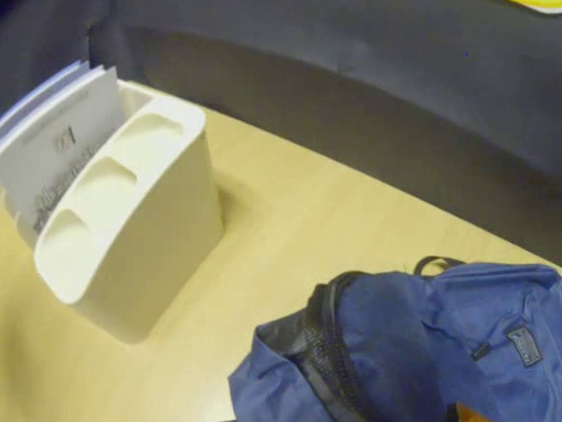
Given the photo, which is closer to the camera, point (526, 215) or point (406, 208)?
point (526, 215)

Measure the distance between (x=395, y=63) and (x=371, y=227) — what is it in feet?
0.832

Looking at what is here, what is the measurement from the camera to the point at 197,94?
718 millimetres

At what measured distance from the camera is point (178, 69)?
2.267 feet

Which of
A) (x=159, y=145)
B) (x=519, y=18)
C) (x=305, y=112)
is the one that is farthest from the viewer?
(x=305, y=112)

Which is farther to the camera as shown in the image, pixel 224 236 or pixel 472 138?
pixel 224 236

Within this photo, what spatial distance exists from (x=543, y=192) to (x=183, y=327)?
1.619ft

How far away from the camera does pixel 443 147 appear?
429 mm

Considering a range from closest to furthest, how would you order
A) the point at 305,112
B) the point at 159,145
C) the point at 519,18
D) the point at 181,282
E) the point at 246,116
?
the point at 519,18 < the point at 159,145 < the point at 181,282 < the point at 305,112 < the point at 246,116

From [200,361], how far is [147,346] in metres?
0.082

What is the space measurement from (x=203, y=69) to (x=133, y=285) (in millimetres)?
465

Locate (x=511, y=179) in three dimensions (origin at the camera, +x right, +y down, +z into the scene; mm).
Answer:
(279, -56, 387)

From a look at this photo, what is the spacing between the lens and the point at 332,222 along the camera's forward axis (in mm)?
513

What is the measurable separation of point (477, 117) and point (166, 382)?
20.11 inches

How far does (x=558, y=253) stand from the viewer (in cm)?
40.5

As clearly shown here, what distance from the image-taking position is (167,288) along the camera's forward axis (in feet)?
1.440

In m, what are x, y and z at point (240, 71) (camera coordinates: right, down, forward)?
(-0.092, -0.265, 0.582)

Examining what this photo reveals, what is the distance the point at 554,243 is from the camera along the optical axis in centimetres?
39.8

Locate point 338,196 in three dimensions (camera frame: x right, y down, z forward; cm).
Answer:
(8.6, -2.6, 54.4)

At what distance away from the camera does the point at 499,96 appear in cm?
33.4

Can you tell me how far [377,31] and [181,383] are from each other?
51.4 cm

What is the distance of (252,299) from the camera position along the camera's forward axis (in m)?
0.444

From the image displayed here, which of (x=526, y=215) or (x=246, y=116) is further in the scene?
(x=246, y=116)
